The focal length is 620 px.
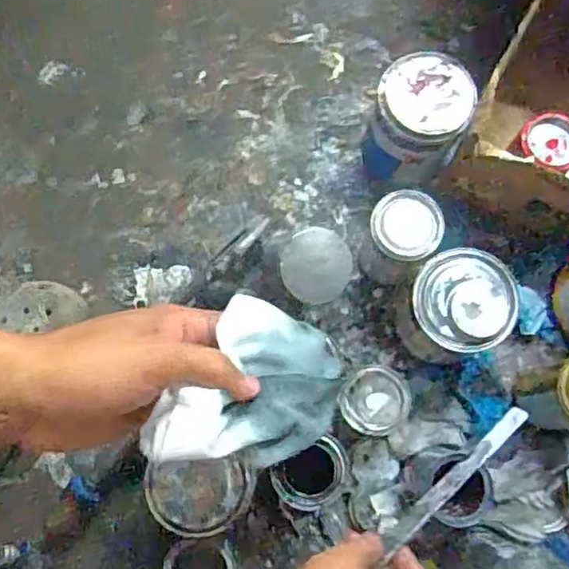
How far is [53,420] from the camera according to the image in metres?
0.308

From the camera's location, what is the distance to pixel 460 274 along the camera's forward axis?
2.028 feet

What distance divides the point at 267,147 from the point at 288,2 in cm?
20.5

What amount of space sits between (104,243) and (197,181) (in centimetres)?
13.8

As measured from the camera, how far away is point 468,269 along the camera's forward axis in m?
0.617

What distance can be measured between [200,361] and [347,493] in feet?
1.442

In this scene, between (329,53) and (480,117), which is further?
(329,53)

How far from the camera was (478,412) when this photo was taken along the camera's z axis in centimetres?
71.1

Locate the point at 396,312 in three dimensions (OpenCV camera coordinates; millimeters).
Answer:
(134, 34, 750)

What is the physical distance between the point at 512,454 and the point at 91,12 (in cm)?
76.6

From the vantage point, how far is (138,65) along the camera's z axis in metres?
0.820

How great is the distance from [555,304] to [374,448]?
0.857 ft

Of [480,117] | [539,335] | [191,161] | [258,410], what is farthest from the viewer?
[191,161]

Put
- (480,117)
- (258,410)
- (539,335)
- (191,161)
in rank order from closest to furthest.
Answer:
(258,410)
(480,117)
(539,335)
(191,161)

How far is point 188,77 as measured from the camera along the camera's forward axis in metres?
0.818

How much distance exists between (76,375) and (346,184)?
548mm

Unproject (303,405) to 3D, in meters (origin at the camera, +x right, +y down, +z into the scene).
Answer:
(0.011, 0.070, 0.357)

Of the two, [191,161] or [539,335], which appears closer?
[539,335]

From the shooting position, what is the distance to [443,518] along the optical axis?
631 mm

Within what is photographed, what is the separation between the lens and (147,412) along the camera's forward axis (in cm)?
33.8

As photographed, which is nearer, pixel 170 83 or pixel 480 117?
pixel 480 117

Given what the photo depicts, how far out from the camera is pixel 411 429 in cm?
71.1

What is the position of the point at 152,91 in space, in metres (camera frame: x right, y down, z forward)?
(-0.171, -0.248, 0.810)
